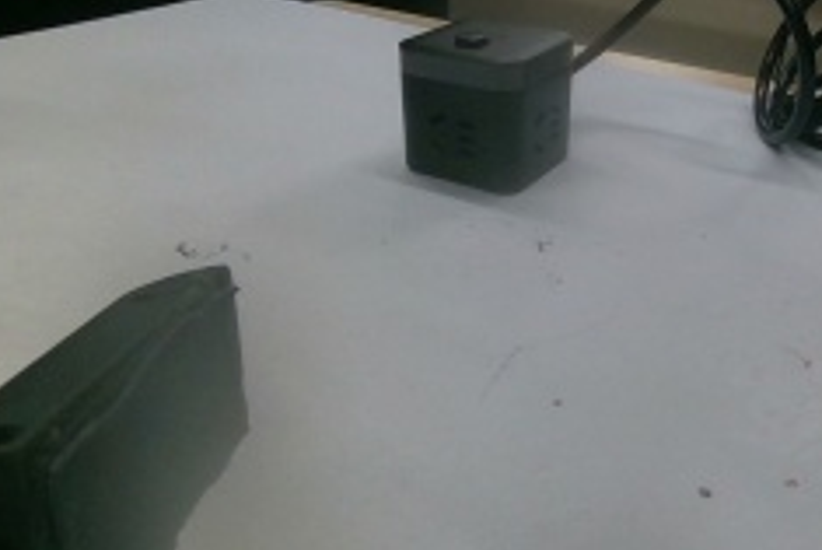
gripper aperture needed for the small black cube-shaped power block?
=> 7.1 centimeters
